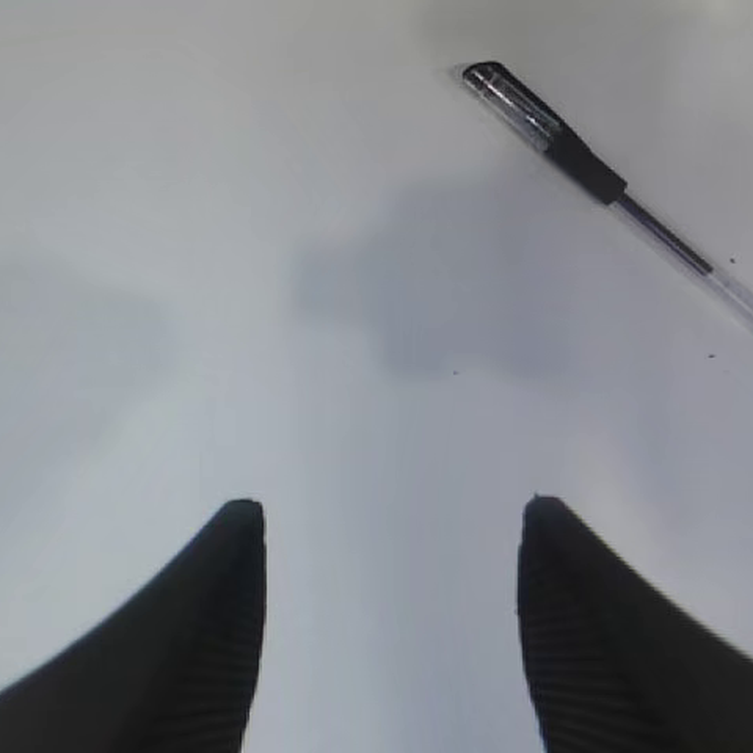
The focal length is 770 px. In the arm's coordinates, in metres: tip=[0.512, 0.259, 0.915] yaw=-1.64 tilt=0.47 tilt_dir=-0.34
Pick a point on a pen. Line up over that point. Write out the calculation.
Pen: at (512, 101)
Going straight down, the gripper lands at: (329, 481)
Error right in the picture ≈ 0.061 m
Error up in the picture ≈ 0.132 m
Picture right, in the arm's axes = (cos(yaw), sin(yaw)) = (cos(-1.64), sin(-1.64)) = (-0.069, -0.998)
Picture up, in the arm's axes = (-sin(yaw), cos(yaw)) = (0.998, -0.069)
Move = error right * picture right + error up * picture up = 0.061 * (-0.069, -0.998) + 0.132 * (0.998, -0.069) = (0.128, -0.070) m
New position = tip + move = (0.512, 0.259) + (0.128, -0.070) = (0.640, 0.189) m
Length of the move = sqrt(0.128^2 + (-0.070)^2) = 0.146 m
Lined up before moving (within 0.02 m)? 0.146 >= 0.02, so no
